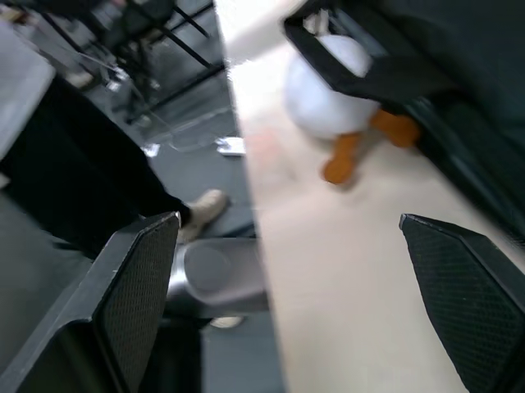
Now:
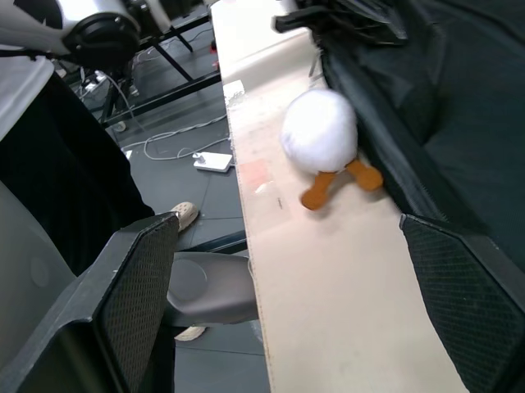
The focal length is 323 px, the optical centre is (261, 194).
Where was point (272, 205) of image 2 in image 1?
[285, 179]
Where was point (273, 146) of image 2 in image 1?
[282, 113]
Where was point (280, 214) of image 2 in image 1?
[295, 188]
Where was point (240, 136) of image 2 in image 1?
[245, 107]
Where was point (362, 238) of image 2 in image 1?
[395, 209]
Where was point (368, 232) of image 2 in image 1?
[402, 201]
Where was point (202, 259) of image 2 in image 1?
[224, 247]
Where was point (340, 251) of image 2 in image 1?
[368, 227]
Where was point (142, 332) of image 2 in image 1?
on the gripper
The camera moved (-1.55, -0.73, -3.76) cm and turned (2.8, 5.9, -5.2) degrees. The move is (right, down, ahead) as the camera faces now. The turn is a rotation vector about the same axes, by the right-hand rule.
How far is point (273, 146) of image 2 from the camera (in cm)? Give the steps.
Match in image 1: (282, 113)
Lens distortion: small
Without the rotation = (282, 113) rotated by (-2.8, -5.9, 5.2) degrees = (255, 130)
Parallax in x = 255 - 273 = -18 px
Pixels from centre = 255 - 261 = -6 px
Depth = (focal length * move right - pixels from centre * move ahead) / parallax = (323 * (-1.55) - (-6) * (-3.76)) / (-18) = (-500.65 - 22.56) / (-18) = -523.21 / (-18) = 29.1 cm
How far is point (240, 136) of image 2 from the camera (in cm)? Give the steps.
Match in image 1: (245, 107)
Lens distortion: small
Without the rotation = (245, 107) rotated by (-2.8, -5.9, 5.2) degrees = (219, 120)
Parallax in x = 219 - 240 = -21 px
Pixels from centre = 219 - 261 = -42 px
Depth = (focal length * move right - pixels from centre * move ahead) / parallax = (323 * (-1.55) - (-42) * (-3.76)) / (-21) = (-500.65 - 157.92) / (-21) = -658.57 / (-21) = 31.4 cm
